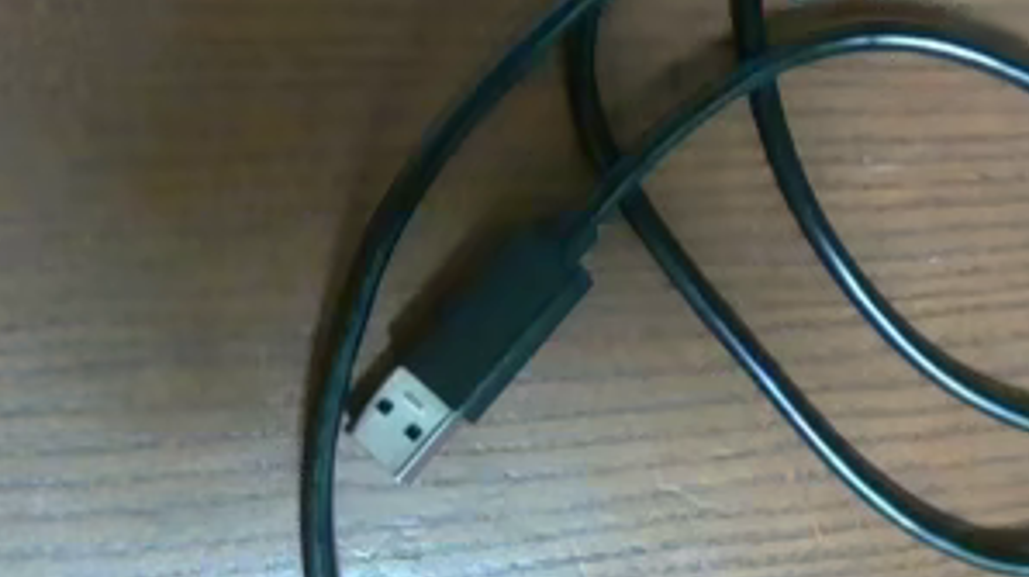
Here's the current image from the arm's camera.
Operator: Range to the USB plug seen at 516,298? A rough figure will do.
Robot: 0.16 metres
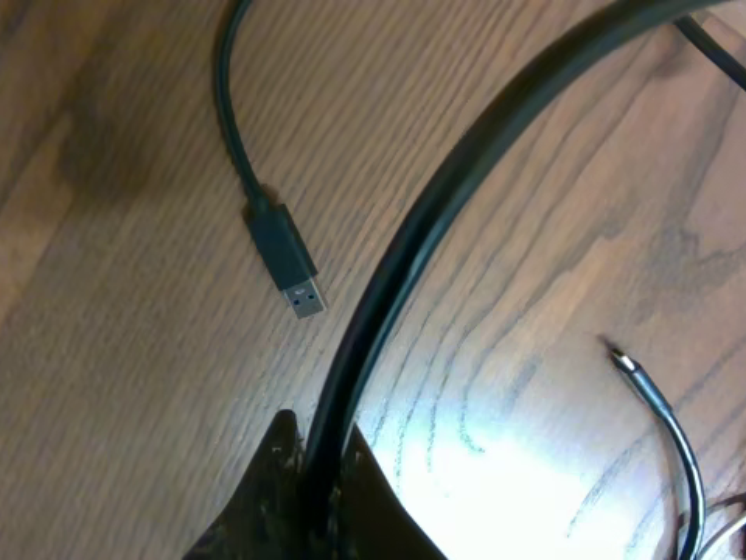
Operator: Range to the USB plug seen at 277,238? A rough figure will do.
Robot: 0.18 metres
